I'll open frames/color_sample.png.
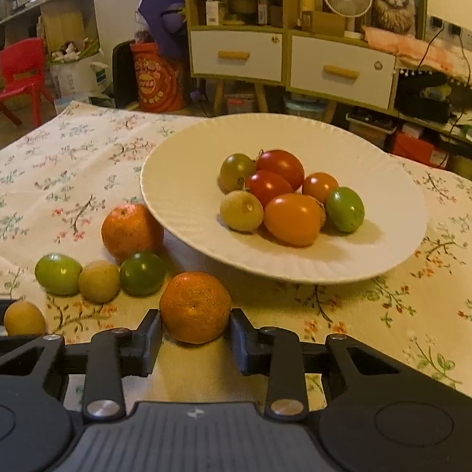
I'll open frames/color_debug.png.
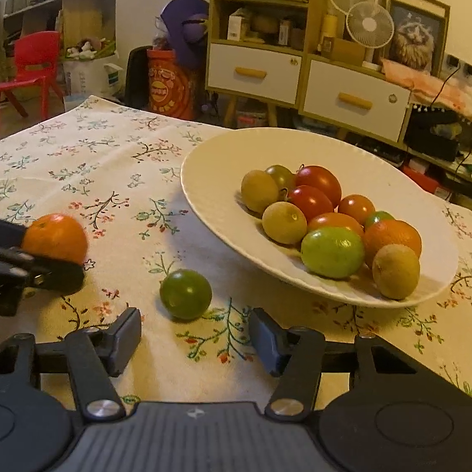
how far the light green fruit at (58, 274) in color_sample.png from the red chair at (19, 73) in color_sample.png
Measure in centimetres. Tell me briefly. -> 170.1 cm or so.
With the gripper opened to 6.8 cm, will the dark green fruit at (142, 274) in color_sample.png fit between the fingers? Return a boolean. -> True
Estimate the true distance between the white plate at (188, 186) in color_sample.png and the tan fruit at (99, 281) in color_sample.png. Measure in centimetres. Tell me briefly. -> That's roughly 9.8 cm.
